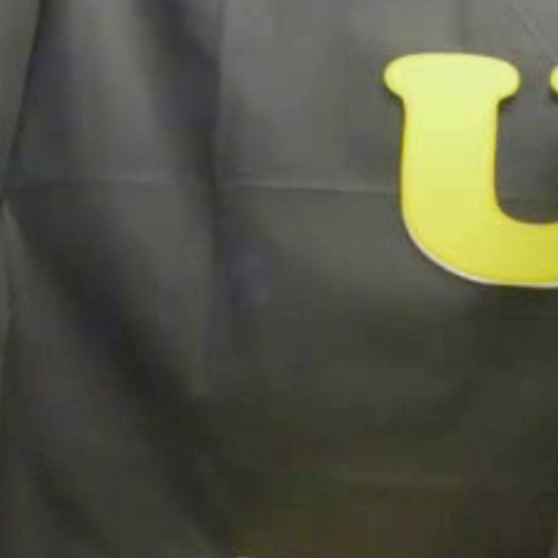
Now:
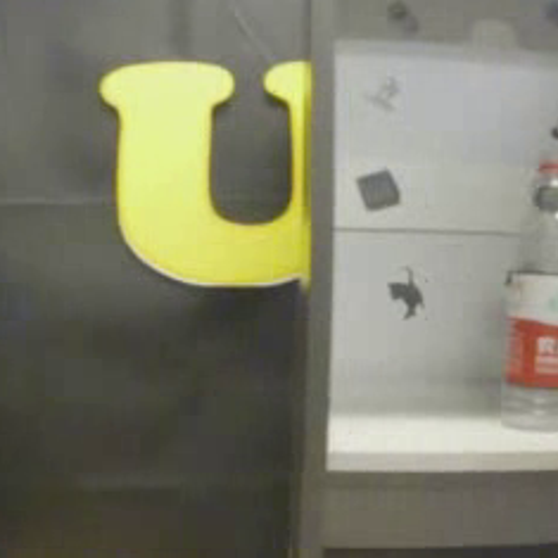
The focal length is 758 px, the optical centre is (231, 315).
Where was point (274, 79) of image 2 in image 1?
out of view
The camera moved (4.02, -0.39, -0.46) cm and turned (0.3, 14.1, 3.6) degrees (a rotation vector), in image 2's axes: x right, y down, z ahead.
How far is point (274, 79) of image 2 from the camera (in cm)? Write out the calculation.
Same point in image 1: out of view, so can't triangulate
Depth ≈ 30.8 cm
